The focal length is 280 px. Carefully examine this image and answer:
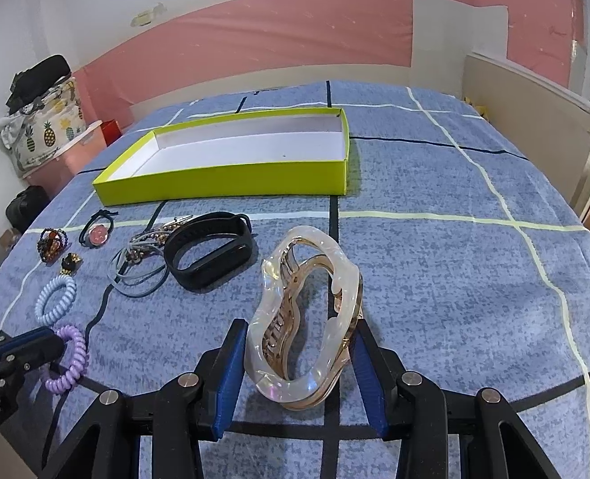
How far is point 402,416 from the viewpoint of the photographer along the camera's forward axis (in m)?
0.058

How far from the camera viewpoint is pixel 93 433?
4.3 cm

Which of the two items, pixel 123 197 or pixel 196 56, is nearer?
pixel 123 197

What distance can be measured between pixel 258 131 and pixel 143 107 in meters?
1.659

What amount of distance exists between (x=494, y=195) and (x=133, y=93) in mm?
1958

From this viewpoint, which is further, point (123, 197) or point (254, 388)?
point (123, 197)

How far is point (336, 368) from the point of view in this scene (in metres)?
0.103

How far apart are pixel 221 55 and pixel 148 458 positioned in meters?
1.645

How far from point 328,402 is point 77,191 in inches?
17.59

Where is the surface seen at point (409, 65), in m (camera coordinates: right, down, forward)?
(0.587, -0.925, 1.138)

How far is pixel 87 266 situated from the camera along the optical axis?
196mm

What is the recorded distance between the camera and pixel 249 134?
1.137 feet

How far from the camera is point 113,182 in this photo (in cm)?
24.1

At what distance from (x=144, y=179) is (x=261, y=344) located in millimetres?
210

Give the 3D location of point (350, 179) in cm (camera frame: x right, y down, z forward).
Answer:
(5.1, -5.5, 24.6)

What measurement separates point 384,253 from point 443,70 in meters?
1.478

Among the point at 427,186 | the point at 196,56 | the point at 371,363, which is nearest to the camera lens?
the point at 371,363

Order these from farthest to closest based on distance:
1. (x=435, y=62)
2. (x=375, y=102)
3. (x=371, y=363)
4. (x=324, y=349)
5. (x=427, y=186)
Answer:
1. (x=435, y=62)
2. (x=375, y=102)
3. (x=427, y=186)
4. (x=324, y=349)
5. (x=371, y=363)

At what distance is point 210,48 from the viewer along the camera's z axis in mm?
1207

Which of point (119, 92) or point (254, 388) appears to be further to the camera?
point (119, 92)

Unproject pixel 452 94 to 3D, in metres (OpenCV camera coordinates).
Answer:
(0.850, -0.805, 1.168)

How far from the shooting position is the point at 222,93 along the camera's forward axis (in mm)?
1397

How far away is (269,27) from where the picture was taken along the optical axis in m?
1.112
